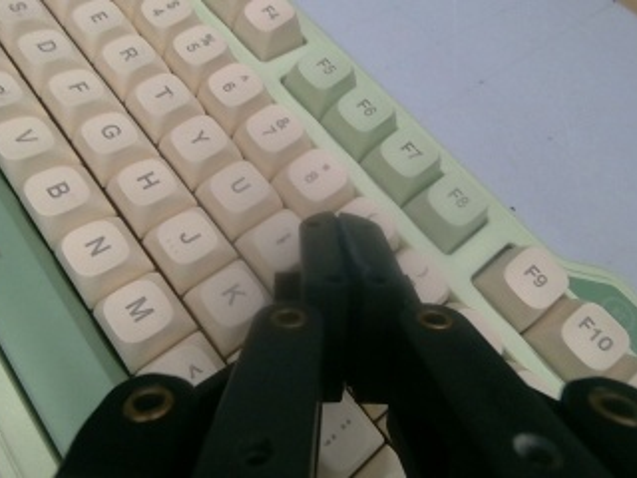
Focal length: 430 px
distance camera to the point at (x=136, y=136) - 11.5 centimeters
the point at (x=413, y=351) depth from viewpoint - 6.5 centimeters
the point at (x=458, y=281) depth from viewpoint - 11.7 centimeters
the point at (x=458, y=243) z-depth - 12.3 centimeters
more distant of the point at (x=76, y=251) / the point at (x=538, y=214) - The point at (x=538, y=214)
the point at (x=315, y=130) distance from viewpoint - 13.1 centimeters
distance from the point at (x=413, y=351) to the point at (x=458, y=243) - 6.4 centimeters
